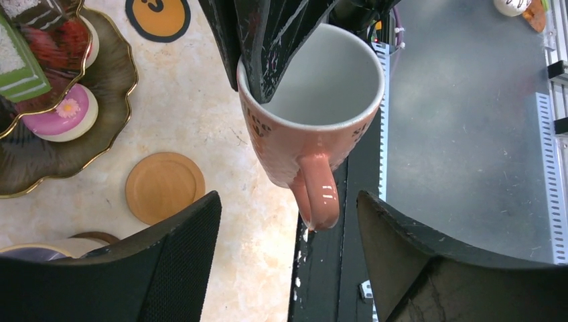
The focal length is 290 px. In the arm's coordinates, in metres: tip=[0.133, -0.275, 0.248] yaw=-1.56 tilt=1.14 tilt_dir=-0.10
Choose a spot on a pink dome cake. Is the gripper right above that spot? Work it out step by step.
Pink dome cake: at (59, 125)
Going straight down, the gripper lands at: (288, 198)
Error right in the image: about -0.196 m
Error up in the image: about 0.088 m
Image right, in the arm's axes = (cos(yaw), sin(yaw)) = (cos(-1.56), sin(-1.56)) = (0.011, -1.000)
Image up, in the arm's axes = (-sin(yaw), cos(yaw)) = (1.000, 0.011)
Move = error right * image right + error up * image up = -0.196 * (0.011, -1.000) + 0.088 * (1.000, 0.011) = (0.086, 0.197) m
Target = tip + move = (0.133, -0.275) + (0.086, 0.197) = (0.219, -0.078) m
Distance to move = sqrt(0.086^2 + 0.197^2) = 0.215 m
Lined up (within 0.02 m)? 0.215 >= 0.02, so no
